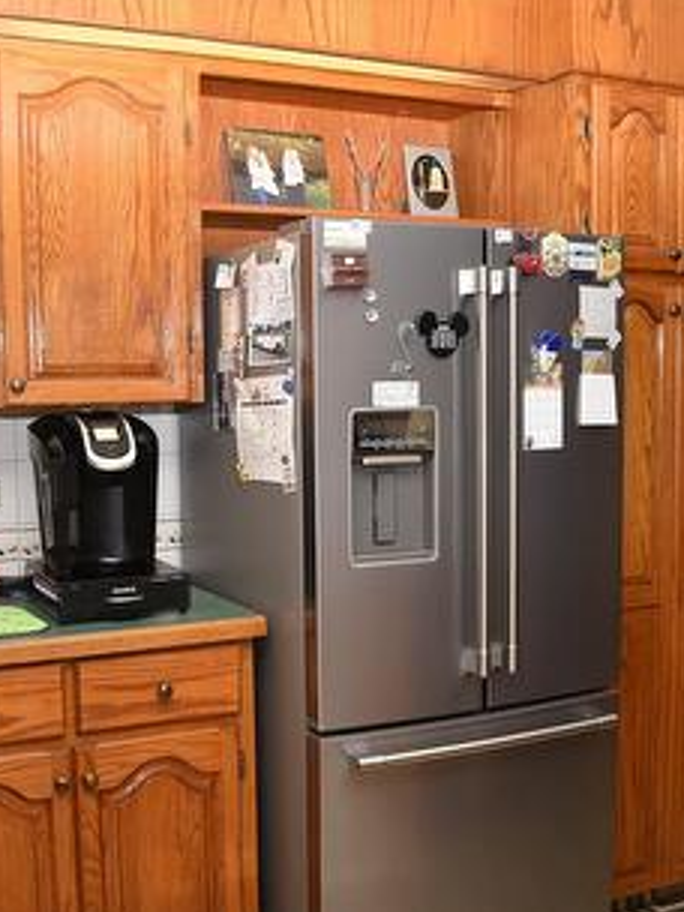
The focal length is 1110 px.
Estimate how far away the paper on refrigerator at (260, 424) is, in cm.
234.0
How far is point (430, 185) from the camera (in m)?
2.979
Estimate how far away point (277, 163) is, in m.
2.801
